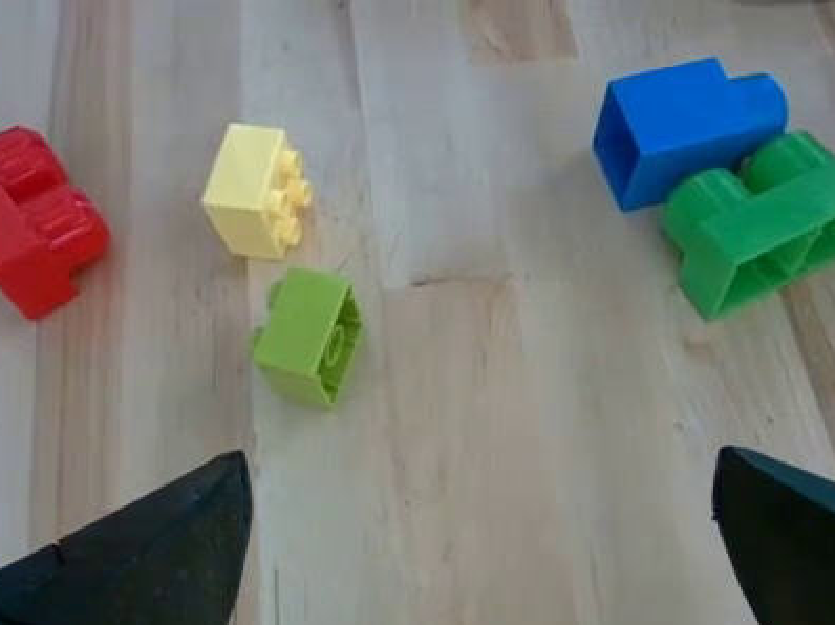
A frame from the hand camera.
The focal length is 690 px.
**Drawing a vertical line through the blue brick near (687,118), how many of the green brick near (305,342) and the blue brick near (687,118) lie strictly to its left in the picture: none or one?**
one

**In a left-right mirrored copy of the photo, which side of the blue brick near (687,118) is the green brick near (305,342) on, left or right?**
right

